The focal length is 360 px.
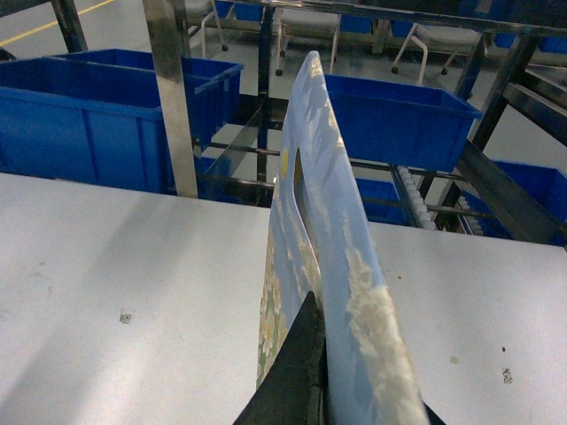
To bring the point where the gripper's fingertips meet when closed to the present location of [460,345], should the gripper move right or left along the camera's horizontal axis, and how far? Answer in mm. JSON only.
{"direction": "right", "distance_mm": 199}

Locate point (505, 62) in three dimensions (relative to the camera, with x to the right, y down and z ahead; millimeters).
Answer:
(614, -448, 1019)

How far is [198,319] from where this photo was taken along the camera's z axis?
1.429 feet

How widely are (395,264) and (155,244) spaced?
353 mm

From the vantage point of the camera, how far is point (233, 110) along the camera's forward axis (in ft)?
3.850

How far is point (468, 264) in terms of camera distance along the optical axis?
53.7 centimetres

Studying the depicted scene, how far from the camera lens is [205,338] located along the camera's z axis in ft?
1.373

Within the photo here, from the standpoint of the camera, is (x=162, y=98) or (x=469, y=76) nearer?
(x=162, y=98)

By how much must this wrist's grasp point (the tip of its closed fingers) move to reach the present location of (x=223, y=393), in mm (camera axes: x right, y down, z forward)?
(-80, 163, 273)

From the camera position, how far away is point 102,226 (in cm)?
54.0

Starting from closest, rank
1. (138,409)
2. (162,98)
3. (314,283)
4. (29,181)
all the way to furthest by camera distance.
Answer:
(314,283) < (138,409) < (162,98) < (29,181)

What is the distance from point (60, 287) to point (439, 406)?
1.569 ft

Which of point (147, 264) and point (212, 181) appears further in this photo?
point (212, 181)

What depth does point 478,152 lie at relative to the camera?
0.986 metres

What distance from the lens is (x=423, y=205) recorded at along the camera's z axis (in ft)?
2.531

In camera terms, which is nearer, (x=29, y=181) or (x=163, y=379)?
(x=163, y=379)

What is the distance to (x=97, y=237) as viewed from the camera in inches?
20.59

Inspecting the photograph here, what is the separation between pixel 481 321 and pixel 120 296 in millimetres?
469

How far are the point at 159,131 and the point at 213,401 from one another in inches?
17.86

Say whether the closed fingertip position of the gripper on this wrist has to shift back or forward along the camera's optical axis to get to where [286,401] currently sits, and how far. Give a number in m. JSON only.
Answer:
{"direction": "back", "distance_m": 0.039}

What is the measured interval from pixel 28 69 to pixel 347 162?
108.5 centimetres

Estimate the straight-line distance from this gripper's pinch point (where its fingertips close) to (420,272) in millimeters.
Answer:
458

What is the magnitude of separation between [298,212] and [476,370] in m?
0.408

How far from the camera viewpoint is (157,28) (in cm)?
42.5

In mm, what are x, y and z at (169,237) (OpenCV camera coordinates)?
(-182, 29, 532)

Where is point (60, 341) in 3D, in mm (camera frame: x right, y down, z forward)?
(-263, 141, 404)

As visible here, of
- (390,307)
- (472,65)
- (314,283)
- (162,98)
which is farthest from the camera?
(472,65)
